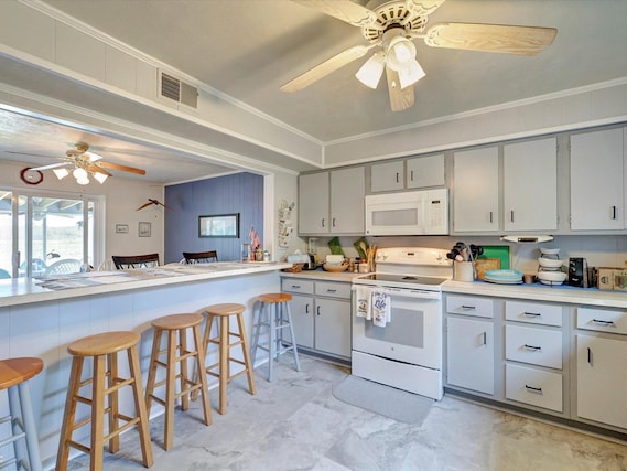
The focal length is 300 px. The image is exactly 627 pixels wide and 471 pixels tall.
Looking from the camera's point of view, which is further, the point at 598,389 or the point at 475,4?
the point at 598,389

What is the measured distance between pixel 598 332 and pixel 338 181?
2550mm

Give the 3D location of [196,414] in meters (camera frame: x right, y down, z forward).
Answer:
(-0.89, 1.35, 2.26)

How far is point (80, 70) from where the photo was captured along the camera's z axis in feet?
5.19

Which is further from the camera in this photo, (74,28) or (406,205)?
(406,205)

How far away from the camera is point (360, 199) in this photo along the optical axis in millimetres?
3429

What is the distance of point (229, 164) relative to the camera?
9.92ft

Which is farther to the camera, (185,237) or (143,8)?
(185,237)

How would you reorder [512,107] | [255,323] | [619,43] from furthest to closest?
1. [255,323]
2. [512,107]
3. [619,43]

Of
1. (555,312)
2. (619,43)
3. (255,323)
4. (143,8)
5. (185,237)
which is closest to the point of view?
(143,8)

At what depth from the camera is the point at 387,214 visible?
10.5ft

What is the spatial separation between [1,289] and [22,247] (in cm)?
387

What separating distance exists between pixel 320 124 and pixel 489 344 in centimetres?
244

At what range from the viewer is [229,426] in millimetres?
2117

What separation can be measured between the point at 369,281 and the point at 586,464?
1739mm

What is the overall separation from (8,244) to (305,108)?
4919 mm

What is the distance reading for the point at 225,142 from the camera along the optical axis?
2.64 meters

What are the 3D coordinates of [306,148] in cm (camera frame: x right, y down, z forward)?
(-8, -97, 338)

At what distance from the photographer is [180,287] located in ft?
8.03

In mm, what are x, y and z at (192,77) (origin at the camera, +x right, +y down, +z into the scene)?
(-860, -1116, 2117)

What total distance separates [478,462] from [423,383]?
739mm

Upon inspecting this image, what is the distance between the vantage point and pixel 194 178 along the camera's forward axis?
213 inches

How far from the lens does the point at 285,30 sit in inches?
65.5
